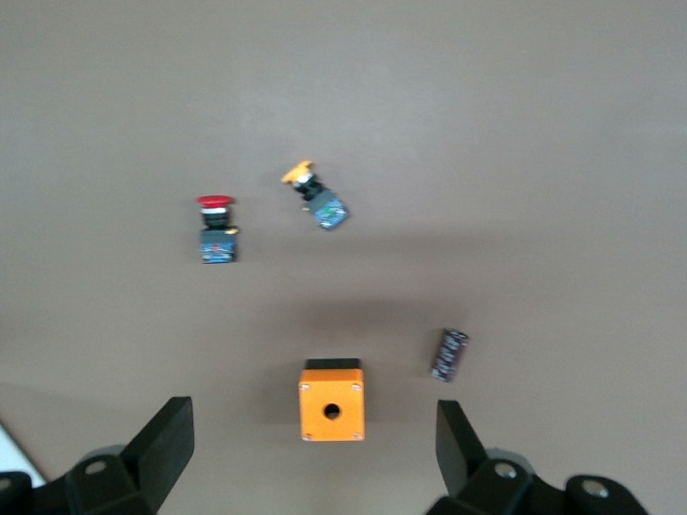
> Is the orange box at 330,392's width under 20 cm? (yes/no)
yes
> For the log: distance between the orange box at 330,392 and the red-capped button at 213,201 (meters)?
0.260 m
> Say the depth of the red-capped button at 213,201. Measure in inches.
18.7 in
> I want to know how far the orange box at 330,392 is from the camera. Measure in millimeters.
486 mm
